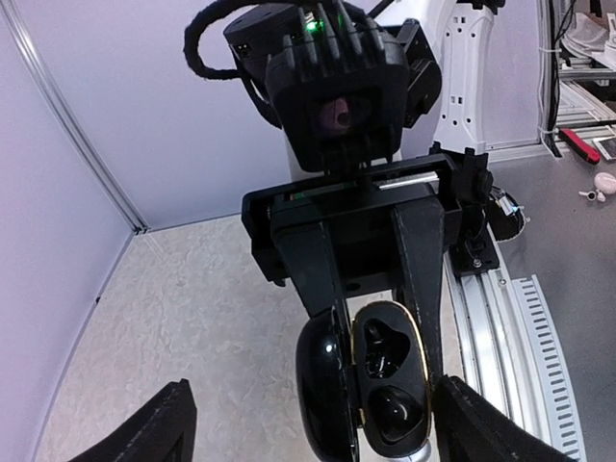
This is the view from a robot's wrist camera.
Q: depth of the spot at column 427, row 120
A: approximately 0.616 metres
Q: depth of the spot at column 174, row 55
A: approximately 0.556 metres
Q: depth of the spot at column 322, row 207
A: approximately 0.135 metres
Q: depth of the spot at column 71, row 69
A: approximately 0.565 metres
